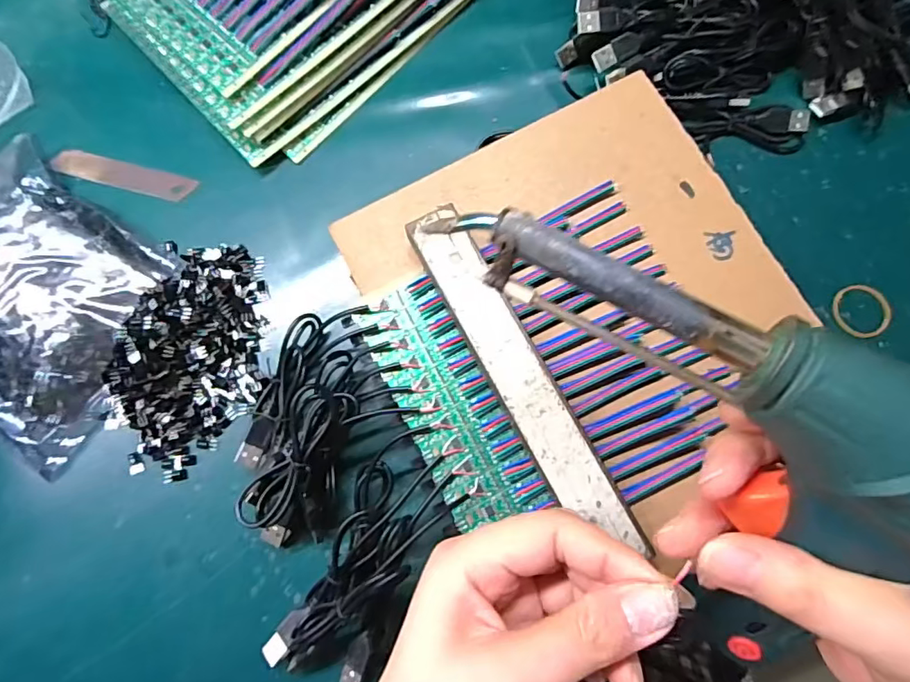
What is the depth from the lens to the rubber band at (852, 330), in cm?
31.6
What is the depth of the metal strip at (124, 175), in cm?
34.5
